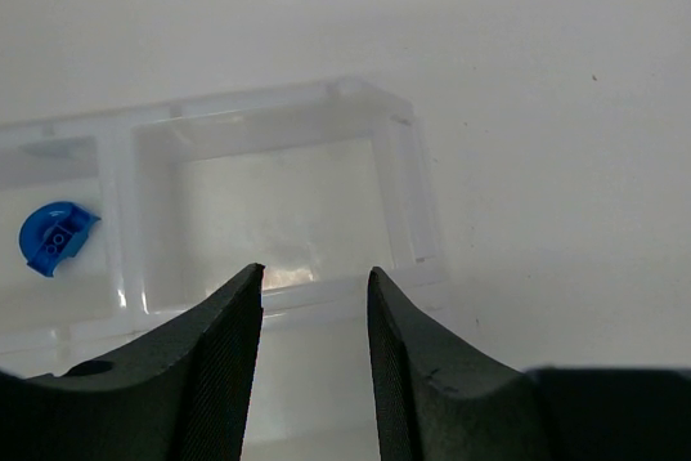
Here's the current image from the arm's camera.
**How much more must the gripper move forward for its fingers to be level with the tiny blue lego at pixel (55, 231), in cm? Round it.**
About 11 centimetres.

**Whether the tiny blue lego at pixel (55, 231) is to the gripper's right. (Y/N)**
N

